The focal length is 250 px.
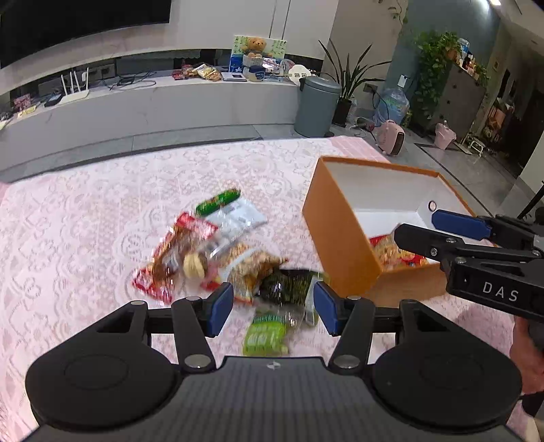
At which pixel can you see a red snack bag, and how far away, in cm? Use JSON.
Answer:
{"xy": [391, 252], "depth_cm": 32.5}

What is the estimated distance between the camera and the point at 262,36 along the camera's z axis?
54.04 inches

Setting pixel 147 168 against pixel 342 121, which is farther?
pixel 342 121

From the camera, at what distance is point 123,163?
469mm

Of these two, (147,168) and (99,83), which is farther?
(99,83)

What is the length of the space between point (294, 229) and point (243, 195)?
11.5cm

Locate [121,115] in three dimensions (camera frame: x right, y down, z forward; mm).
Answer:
(-887, -662, 1188)

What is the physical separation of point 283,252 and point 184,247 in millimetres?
148

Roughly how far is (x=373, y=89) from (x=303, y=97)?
1.004 m

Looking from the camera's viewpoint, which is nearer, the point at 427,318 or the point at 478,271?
the point at 427,318

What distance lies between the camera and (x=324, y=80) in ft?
4.607

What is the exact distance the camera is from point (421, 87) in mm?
1982

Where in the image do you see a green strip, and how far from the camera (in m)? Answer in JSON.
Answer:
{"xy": [219, 202], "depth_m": 0.405}

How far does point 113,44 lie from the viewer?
1.020 m

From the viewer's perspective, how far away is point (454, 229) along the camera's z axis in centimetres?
18.0

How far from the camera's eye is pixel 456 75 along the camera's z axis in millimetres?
1725

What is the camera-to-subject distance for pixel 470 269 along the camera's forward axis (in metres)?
0.106

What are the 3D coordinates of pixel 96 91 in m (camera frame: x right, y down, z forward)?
(-1.056, -0.817, 1.078)

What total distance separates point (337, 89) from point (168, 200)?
4.503 feet
